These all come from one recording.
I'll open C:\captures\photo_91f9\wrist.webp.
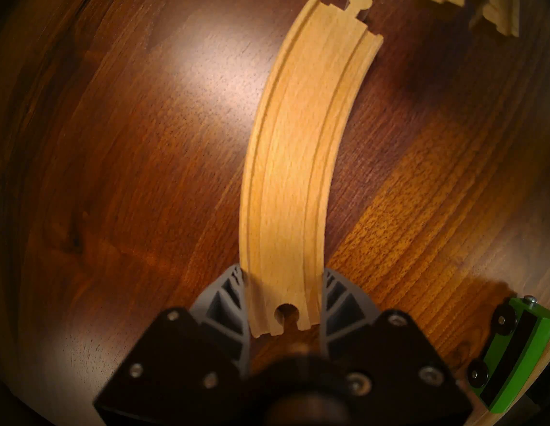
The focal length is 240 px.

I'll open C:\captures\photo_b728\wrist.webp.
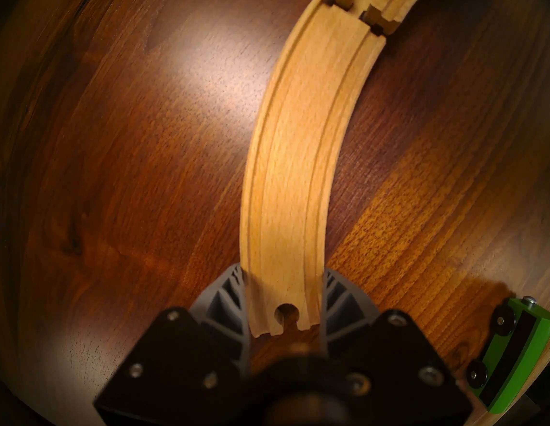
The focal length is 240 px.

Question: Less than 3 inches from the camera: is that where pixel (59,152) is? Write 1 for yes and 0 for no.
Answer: 0

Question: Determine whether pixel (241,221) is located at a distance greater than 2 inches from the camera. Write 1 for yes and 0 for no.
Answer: 1

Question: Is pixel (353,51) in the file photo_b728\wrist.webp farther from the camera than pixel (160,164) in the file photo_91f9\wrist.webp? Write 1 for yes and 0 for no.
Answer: 0

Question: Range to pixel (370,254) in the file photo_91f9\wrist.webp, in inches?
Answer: 4.7 inches

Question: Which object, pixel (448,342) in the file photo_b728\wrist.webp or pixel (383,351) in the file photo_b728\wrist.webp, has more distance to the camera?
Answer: Pixel (448,342) in the file photo_b728\wrist.webp

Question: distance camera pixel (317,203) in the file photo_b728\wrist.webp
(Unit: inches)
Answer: 4.2 inches

